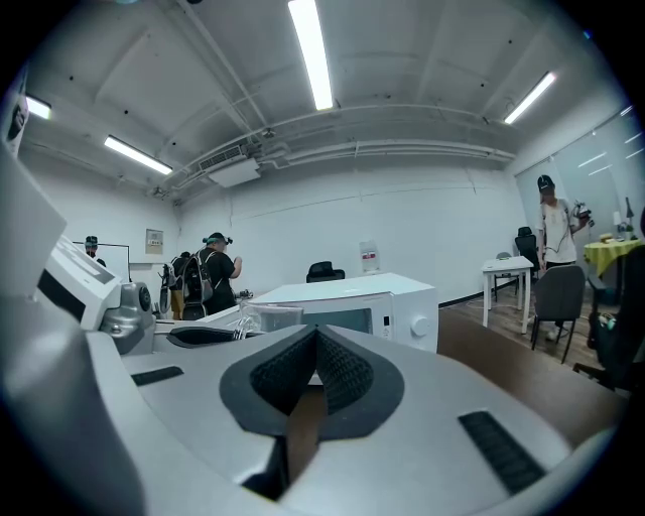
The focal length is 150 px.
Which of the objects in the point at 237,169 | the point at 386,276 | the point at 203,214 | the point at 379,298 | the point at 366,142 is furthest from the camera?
the point at 203,214

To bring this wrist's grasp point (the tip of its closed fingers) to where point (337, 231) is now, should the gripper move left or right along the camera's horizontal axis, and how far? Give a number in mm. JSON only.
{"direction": "right", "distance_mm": 263}

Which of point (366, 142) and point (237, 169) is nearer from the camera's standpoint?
point (366, 142)

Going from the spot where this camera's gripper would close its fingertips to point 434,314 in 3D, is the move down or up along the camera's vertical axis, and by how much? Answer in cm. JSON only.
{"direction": "down", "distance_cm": 7.3}

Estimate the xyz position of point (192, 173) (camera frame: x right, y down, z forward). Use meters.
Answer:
(-2.602, -1.621, 2.328)

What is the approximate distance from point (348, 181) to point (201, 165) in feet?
8.360

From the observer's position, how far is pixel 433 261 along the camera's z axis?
221.2cm

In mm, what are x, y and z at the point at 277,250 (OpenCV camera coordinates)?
(-774, -59, 2628)

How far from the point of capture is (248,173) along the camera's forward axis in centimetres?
239.0

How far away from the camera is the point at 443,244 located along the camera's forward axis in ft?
7.191

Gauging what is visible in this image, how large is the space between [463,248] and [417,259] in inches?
37.97

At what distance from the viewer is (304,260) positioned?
2539mm

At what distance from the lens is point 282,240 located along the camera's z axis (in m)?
2.621

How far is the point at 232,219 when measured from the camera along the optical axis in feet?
9.224

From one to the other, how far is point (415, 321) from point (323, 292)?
8.97 inches

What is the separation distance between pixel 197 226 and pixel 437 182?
202.51 inches

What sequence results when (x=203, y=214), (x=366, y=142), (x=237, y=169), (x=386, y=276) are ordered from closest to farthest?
(x=386, y=276), (x=366, y=142), (x=237, y=169), (x=203, y=214)

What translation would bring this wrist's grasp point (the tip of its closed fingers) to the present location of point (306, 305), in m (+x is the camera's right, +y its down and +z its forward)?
(-0.026, 0.064, 0.224)

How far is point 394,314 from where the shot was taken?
282 millimetres

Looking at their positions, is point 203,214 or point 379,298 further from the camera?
point 203,214

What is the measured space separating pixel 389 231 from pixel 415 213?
58.1cm

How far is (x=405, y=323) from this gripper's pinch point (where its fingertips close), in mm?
257

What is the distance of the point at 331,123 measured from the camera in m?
2.046

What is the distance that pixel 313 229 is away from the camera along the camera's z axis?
99.91 inches

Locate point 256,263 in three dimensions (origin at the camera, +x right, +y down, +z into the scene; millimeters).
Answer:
(-1203, 181, 2689)

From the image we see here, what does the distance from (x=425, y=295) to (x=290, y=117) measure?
10.155 ft

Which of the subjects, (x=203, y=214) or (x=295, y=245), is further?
(x=203, y=214)
